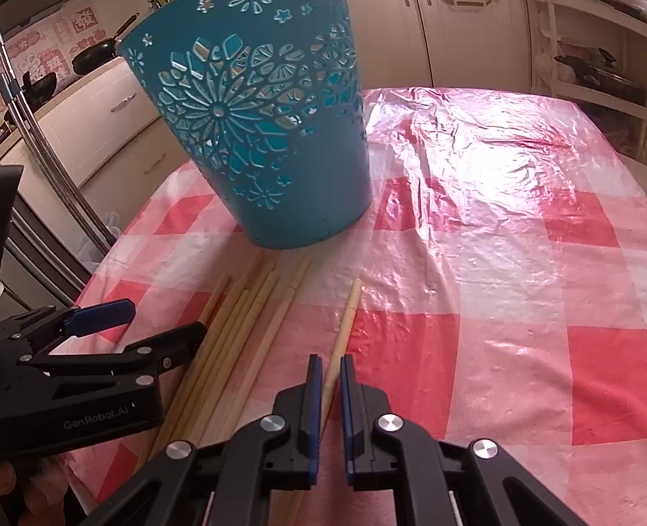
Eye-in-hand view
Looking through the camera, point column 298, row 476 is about 6.0 cm away.
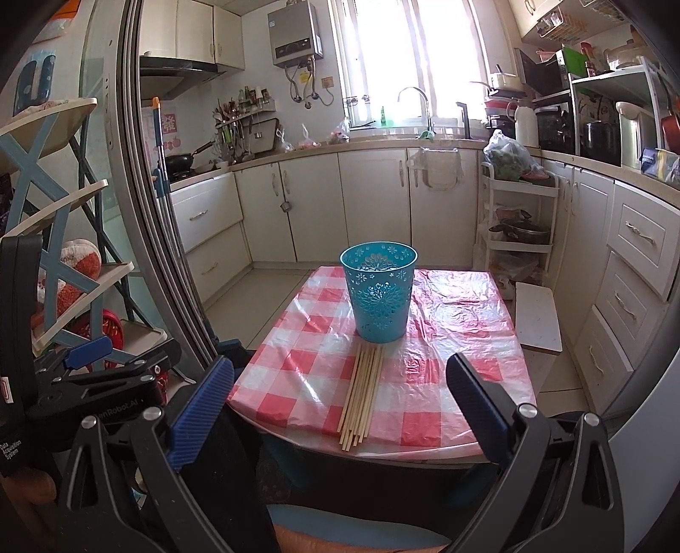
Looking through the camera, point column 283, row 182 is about 143.9 cm away.
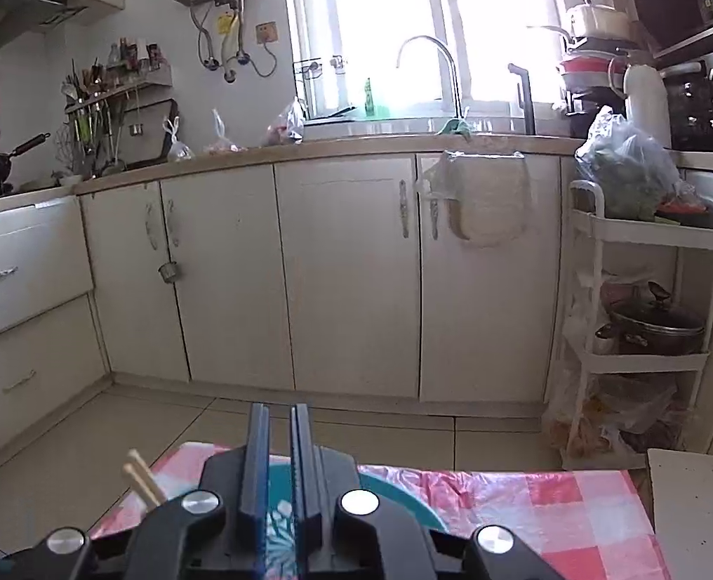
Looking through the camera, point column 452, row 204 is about 96.7 cm away.
